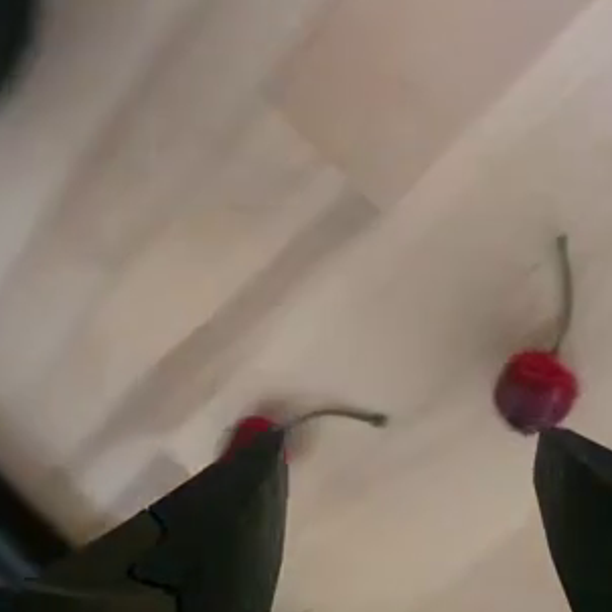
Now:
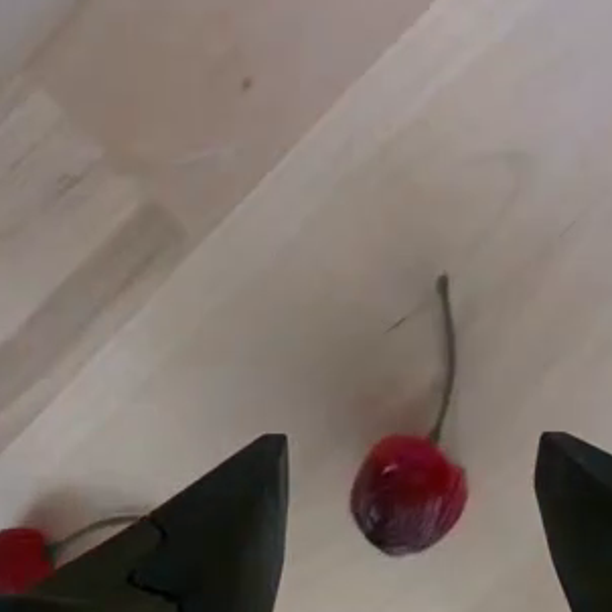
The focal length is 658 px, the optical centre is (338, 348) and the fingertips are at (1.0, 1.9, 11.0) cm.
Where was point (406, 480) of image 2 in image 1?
[532, 381]
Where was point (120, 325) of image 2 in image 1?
[324, 276]
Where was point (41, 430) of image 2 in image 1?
[269, 349]
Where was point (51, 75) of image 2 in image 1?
[284, 101]
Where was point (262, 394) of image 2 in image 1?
[423, 324]
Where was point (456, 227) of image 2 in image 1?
[574, 196]
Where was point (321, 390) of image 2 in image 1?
[468, 320]
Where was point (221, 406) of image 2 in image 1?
[394, 334]
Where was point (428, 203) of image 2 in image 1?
[552, 182]
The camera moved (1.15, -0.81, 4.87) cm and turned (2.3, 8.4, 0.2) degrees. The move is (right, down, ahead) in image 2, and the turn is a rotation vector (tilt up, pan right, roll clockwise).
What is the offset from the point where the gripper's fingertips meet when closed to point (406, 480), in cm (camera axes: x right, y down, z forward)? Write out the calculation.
Same point in image 1: (532, 381)
Lens distortion: small
Without the rotation = (532, 381) rotated by (-2.3, -8.4, -0.2) degrees = (431, 406)
Shift in y = 406 - 480 = -74 px
Pixels from centre = 406 - 348 = 58 px
Depth = (focal length * move down - pixels from centre * move ahead) / shift = (658 * (-0.81) - 58 * 4.87) / (-74) = (-532.98 - 282.46) / (-74) = -815.44 / (-74) = 11.0 cm
Right of the camera = (x - centre x) * depth / focal length = (406 - 338) * 11.0 / 658 = 1.1 cm
Down from the camera = (y - centre y) * depth / focal length = (480 - 348) * 11.0 / 658 = 2.2 cm
Offset = (right, down, depth) - fingertips = (1.1, 2.2, 11.0) - (1.0, 1.9, 11.0) = (0.1, 0.3, 0.0) cm
Between the fingers? yes
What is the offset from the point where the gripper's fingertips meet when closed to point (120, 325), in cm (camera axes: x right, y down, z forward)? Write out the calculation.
Same point in image 1: (324, 276)
Lens distortion: small
Without the rotation = (324, 276) rotated by (-2.3, -8.4, -0.2) degrees = (226, 302)
Shift in x = 226 - 120 = 106 px
Pixels from centre = 226 - 338 = -112 px
Depth = (focal length * move right - pixels from centre * move ahead) / shift = (658 * 1.15 - (-112) * 4.87) / 106 = (756.7 - (-545.44)) / 106 = 1302.14 / 106 = 12.3 cm
Right of the camera = (x - centre x) * depth / focal length = (120 - 338) * 12.3 / 658 = -4.1 cm
Down from the camera = (y - centre y) * depth / focal length = (325 - 348) * 12.3 / 658 = -0.4 cm
Offset = (right, down, depth) - fingertips = (-4.1, -0.4, 12.3) - (1.0, 1.9, 11.0) = (-5.1, -2.3, 1.3) cm
Between the fingers? no
